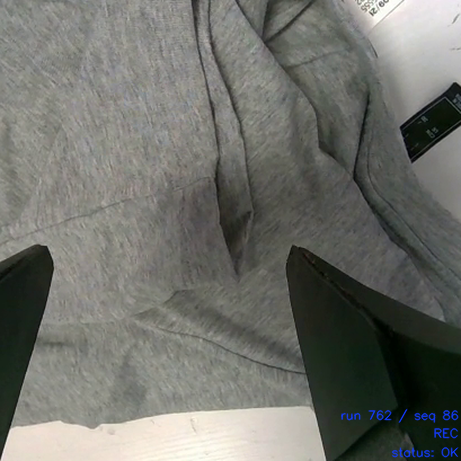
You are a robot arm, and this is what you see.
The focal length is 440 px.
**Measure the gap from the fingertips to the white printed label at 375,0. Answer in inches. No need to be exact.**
5 inches

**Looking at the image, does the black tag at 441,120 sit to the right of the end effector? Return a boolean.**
True

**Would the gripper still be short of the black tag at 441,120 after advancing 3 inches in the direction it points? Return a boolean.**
False

